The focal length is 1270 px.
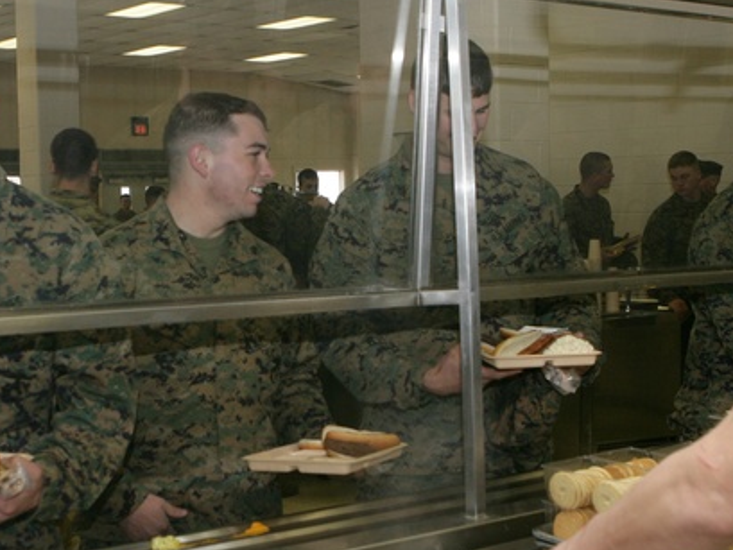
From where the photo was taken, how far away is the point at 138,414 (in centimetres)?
279

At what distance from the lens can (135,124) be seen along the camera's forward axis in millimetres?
2194

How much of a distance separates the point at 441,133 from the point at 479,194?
0.62 meters

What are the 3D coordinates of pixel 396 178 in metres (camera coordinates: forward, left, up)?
(2.44, -0.06, 0.18)

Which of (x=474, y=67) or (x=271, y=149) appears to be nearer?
(x=271, y=149)

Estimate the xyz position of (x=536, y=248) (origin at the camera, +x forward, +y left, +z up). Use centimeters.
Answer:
(313, -41, 6)

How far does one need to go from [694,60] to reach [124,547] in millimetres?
2275

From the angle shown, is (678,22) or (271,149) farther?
(678,22)

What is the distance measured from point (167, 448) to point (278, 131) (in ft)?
2.53

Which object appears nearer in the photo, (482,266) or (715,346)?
(482,266)

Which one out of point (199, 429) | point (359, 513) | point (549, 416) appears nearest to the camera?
point (359, 513)

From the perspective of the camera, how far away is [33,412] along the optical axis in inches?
90.9

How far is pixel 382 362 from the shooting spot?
9.47ft

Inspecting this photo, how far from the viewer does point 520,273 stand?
2970 millimetres

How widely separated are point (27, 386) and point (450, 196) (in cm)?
96

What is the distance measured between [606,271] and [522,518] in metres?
0.79

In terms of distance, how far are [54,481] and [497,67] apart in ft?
12.7

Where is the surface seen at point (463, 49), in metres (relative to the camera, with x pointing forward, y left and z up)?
(2.26, -0.16, 0.39)

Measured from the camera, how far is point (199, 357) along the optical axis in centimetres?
278

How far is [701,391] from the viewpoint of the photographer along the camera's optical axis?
3.88 meters

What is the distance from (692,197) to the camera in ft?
10.8

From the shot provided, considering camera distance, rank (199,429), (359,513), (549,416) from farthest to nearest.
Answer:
1. (549,416)
2. (199,429)
3. (359,513)

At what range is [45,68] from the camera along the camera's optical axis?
2.01m
